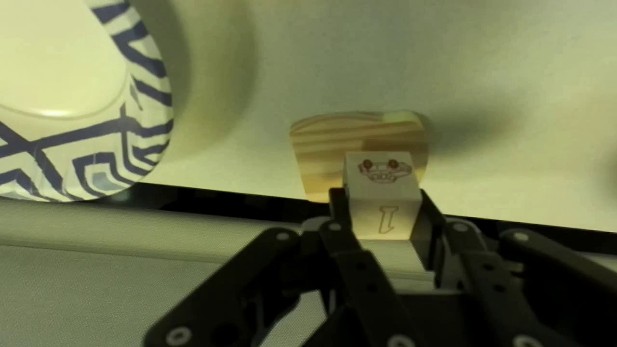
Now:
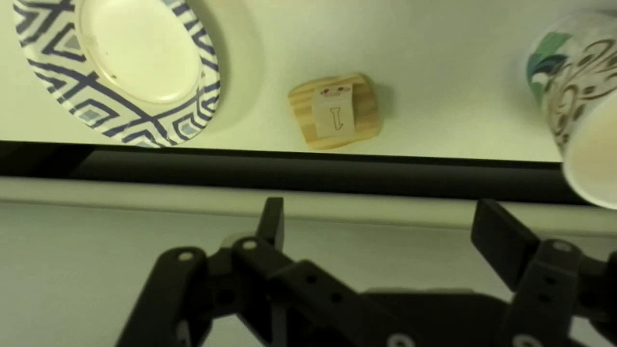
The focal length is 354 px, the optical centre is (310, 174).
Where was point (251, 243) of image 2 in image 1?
on the gripper
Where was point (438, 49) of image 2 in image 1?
[555, 97]
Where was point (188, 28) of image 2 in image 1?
[104, 20]
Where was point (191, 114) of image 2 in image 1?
[110, 156]
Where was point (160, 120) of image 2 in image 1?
[47, 152]
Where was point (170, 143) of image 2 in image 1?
[70, 199]
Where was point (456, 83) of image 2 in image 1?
[554, 144]
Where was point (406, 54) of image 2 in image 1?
[502, 97]
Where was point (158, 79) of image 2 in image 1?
[39, 77]
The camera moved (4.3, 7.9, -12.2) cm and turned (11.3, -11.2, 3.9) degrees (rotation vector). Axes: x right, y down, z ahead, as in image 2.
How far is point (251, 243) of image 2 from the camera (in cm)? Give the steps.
Same point in image 1: it moves with the camera, so can't triangulate
Depth ≈ 11.5 cm
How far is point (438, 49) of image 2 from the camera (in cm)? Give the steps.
Same point in image 1: (555, 97)
Lens distortion: small
With the camera's turn undone = (555, 97) rotated by (-11.3, 11.2, -3.9) degrees = (660, 140)
Shift in x = 660 − 438 = 222 px
Pixels from centre = 660 − 310 = 350 px
Depth = (focal length × move right − pixels from centre × move ahead) / shift = (354 × 4.3 − 350 × (-12.2)) / 222 = (1522.2 − (-4270)) / 222 = 5792.2 / 222 = 26.1 cm
